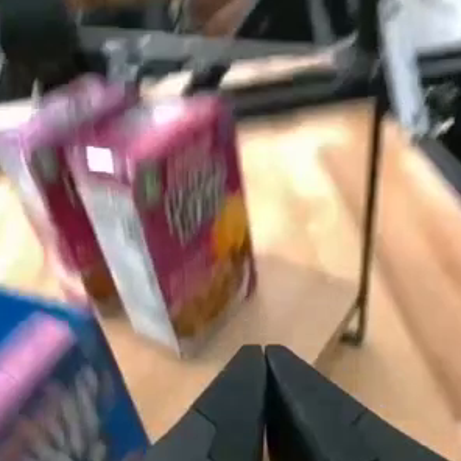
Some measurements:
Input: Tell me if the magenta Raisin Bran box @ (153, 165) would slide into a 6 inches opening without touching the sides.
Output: yes
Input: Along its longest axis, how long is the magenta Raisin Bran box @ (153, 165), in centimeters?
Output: 12.6 centimeters
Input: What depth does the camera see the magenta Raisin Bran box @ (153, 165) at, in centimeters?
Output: 22.0 centimeters
